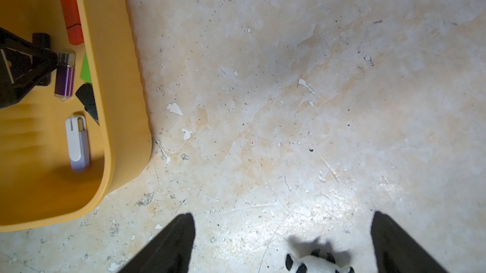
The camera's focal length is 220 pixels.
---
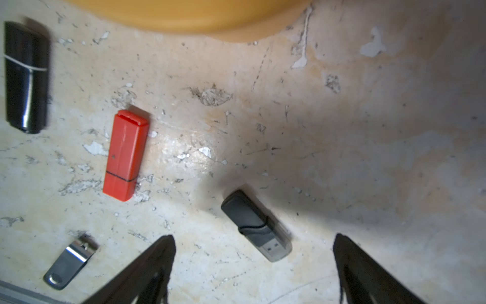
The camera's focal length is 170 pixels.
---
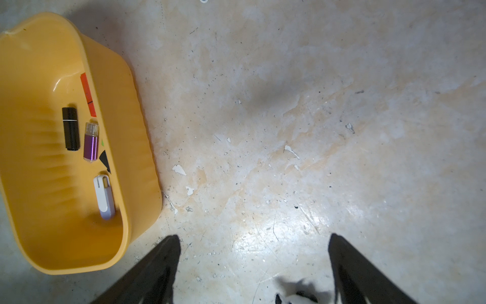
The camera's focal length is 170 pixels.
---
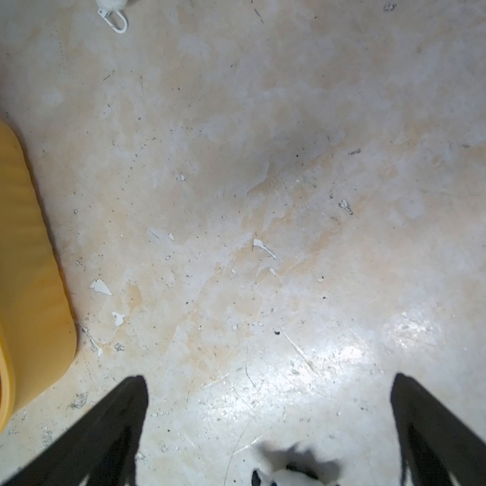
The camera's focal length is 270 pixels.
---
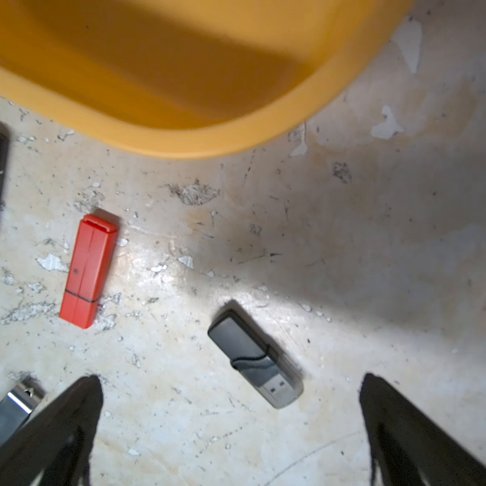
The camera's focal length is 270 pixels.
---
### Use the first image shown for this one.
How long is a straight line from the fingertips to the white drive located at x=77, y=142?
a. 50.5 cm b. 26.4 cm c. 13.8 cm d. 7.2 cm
b. 26.4 cm

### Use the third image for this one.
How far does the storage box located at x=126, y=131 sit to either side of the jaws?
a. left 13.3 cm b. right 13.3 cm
a. left 13.3 cm

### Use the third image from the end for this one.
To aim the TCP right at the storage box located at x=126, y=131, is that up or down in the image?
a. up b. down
a. up

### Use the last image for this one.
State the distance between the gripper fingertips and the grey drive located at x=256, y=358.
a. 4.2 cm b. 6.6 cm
a. 4.2 cm

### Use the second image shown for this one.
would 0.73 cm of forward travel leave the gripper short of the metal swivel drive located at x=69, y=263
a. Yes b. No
a. Yes

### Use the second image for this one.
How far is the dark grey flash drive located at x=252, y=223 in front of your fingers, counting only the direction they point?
1.5 cm.

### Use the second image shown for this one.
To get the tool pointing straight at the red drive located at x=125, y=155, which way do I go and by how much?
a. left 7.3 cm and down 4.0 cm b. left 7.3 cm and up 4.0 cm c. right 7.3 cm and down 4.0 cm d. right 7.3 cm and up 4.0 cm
b. left 7.3 cm and up 4.0 cm

